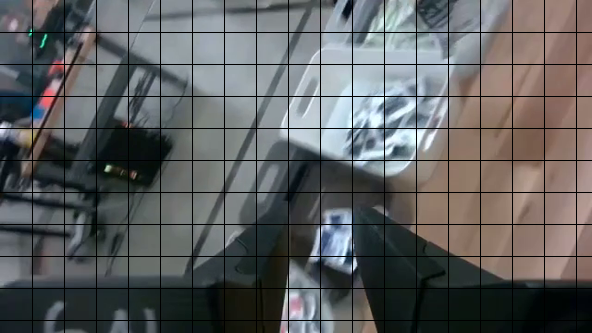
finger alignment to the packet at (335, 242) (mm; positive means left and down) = -37, 164
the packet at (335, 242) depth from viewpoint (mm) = 384
